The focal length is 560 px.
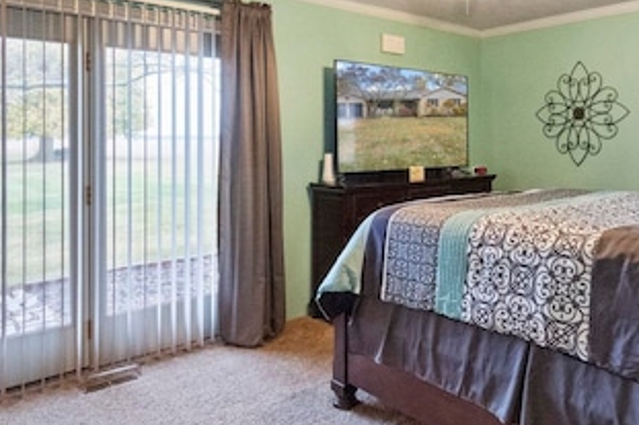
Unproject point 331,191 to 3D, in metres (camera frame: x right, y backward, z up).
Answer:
(0.12, -4.11, 0.16)

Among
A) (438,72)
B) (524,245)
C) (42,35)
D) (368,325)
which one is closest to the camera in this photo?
(524,245)

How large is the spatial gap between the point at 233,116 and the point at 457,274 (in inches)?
80.9

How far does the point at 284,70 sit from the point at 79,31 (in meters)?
1.31

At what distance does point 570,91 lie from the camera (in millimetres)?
4429

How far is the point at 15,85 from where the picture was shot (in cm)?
319

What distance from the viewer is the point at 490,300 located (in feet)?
6.89

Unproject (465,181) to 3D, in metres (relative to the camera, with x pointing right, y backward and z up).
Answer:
(1.27, -4.66, 0.27)

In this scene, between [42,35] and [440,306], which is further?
[42,35]

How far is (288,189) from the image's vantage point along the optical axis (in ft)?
13.9

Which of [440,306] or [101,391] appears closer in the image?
[440,306]

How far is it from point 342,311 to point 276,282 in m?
1.24

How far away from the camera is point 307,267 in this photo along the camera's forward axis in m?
4.38

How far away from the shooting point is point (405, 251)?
2.49 metres

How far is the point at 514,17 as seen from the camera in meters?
4.52

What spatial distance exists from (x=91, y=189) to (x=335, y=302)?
1.60 meters

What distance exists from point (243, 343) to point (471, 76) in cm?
318

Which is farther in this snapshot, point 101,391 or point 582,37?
point 582,37

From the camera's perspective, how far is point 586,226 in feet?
6.47

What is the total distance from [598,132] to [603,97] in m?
0.29

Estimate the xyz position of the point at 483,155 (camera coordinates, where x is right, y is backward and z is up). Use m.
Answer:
(1.63, -5.29, 0.57)

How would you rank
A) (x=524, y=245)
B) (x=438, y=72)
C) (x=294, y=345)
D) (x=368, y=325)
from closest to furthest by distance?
(x=524, y=245), (x=368, y=325), (x=294, y=345), (x=438, y=72)

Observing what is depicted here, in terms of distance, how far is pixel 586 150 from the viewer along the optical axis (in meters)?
4.39
